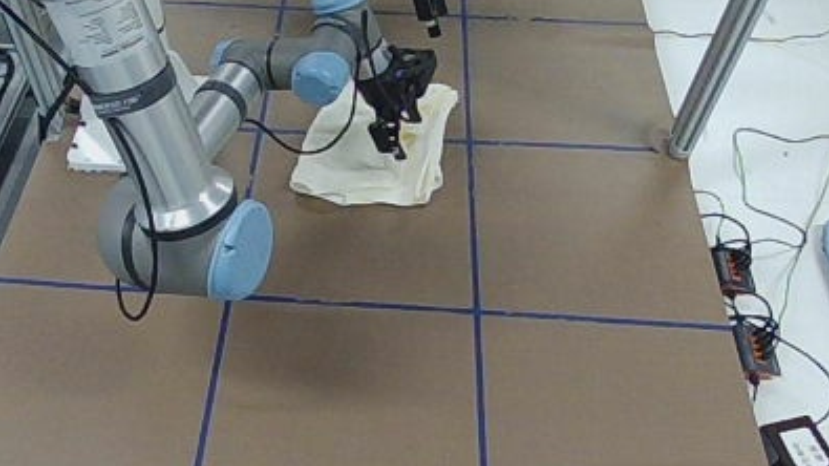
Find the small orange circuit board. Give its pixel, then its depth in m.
(733, 265), 1.379 m
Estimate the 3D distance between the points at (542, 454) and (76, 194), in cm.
90.8
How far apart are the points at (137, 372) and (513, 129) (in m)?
0.851
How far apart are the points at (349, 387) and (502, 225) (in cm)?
42.6
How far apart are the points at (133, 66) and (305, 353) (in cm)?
57.3
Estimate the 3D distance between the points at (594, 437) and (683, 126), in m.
0.631
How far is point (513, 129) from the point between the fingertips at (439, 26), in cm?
23.9
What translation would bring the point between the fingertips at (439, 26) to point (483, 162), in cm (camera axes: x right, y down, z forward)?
8.2, 25.4, -0.1
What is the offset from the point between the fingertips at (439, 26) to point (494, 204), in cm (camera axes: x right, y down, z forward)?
8.7, 34.2, -6.7
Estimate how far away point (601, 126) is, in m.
1.498
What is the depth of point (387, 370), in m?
1.173
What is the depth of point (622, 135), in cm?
148.3
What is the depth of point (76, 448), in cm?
110.0
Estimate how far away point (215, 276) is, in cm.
85.0
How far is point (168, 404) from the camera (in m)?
1.143
